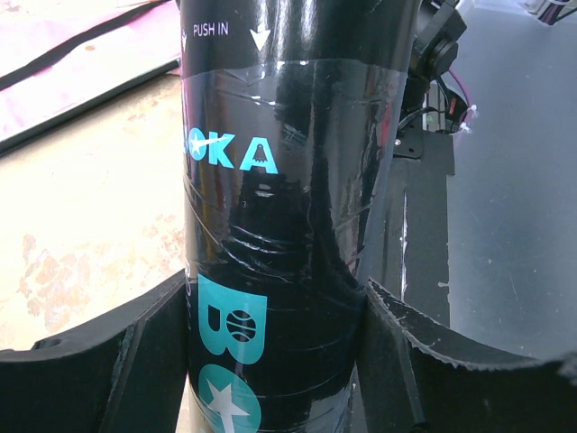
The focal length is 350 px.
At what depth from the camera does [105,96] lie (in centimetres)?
43.7

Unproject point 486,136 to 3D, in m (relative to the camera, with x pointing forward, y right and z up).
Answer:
(0.468, 0.258, 0.111)

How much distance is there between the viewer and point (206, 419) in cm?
11.1

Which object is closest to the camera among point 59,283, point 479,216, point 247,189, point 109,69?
point 247,189

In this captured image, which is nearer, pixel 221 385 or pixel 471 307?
pixel 221 385

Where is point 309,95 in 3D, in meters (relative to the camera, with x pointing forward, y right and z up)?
(0.077, 0.003, 0.027)

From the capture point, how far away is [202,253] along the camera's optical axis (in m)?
0.096

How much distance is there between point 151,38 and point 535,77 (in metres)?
0.570

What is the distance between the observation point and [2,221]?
0.376m

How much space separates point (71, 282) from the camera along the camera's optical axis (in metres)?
0.352

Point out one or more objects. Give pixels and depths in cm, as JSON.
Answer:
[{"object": "tube", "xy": [270, 198], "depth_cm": 8.4}]

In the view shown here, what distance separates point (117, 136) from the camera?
43.7cm

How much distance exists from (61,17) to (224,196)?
58.4cm

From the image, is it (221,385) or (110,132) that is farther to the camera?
(110,132)

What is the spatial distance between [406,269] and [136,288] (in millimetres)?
281

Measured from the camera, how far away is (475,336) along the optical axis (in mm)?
348

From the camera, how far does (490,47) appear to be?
0.554m

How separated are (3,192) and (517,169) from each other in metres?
0.618
